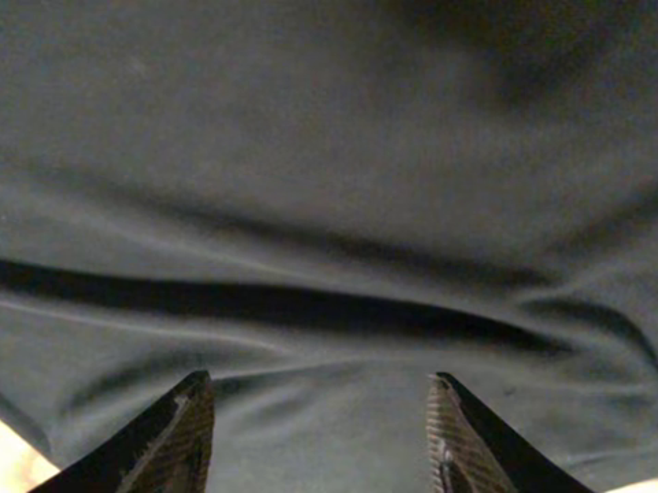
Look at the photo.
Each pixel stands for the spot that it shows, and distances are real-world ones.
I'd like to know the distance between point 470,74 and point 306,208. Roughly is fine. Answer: Best guess: 79mm.
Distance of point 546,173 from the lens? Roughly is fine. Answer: Somewhere near 160mm.
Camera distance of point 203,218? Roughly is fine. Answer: Looks like 195mm.
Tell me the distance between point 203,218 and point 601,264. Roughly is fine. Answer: It comes to 161mm.
